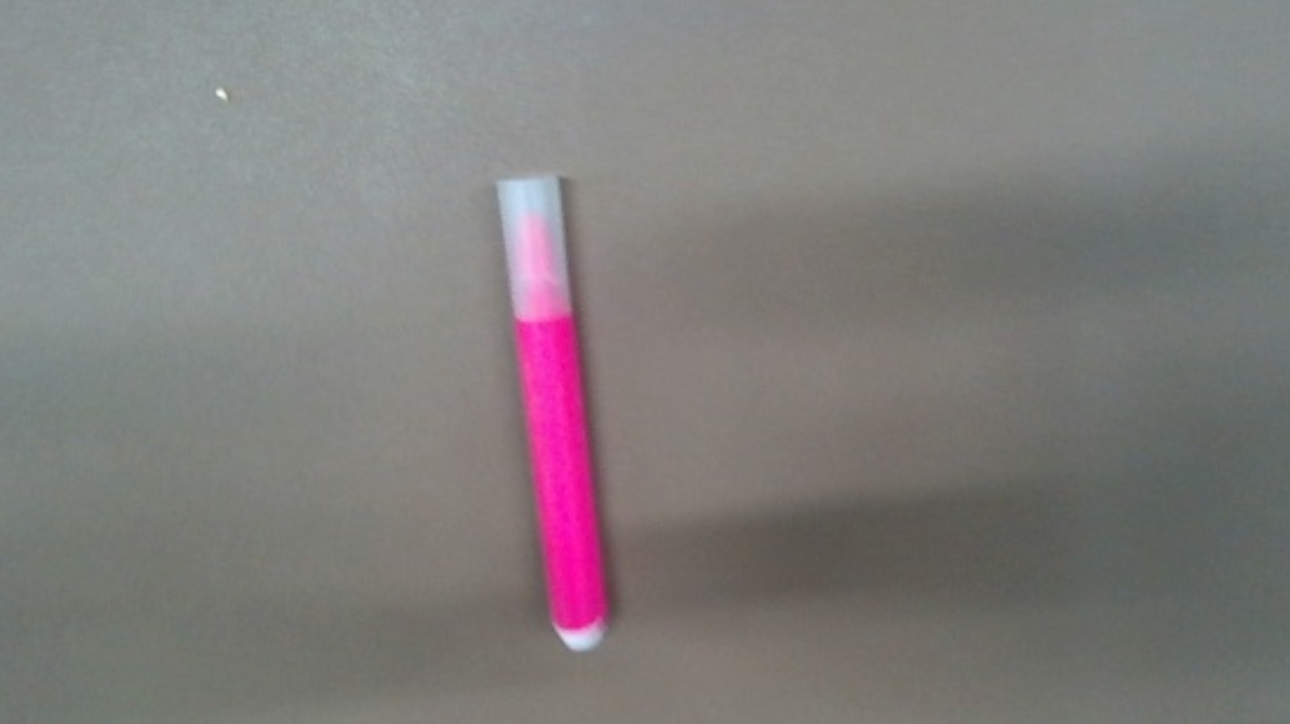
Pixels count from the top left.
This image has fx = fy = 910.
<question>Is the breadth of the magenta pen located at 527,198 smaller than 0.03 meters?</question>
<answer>Yes.</answer>
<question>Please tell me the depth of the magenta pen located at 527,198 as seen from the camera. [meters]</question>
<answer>0.23 meters.</answer>
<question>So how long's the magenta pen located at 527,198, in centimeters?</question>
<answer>13 centimeters.</answer>
